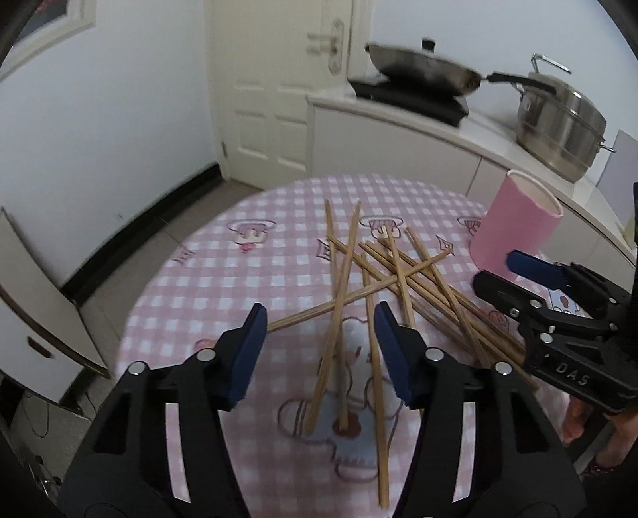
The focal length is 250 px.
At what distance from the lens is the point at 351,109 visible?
0.459 m

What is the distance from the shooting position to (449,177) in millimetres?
444

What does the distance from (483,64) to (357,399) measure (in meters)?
0.979

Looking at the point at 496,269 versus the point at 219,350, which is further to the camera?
the point at 496,269

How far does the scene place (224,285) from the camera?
21.4 cm

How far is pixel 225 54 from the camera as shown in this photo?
3.181 feet

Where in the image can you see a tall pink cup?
(514,235)

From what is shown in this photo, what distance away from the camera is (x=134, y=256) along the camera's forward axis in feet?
3.546

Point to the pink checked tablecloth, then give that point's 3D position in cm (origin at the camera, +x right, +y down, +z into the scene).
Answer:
(223, 287), at (-8.9, 3.8, 21.1)

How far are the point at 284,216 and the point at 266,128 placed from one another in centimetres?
112.0

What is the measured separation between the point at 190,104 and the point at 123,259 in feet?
3.215

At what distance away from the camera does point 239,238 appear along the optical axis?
0.256m

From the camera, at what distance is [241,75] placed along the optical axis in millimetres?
1034

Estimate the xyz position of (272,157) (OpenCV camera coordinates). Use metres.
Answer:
(-0.276, -0.496, 1.310)

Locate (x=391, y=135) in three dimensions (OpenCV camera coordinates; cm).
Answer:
(14.3, -22.4, 45.3)

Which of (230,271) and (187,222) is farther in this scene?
(187,222)

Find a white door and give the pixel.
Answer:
(271, 99)

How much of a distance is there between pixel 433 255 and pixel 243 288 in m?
0.200

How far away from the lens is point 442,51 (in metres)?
0.579

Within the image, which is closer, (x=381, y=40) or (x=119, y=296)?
(x=381, y=40)

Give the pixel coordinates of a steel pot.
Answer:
(558, 123)

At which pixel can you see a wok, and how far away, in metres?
(422, 67), 0.409 metres

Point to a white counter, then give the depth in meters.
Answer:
[458, 139], 0.386 meters
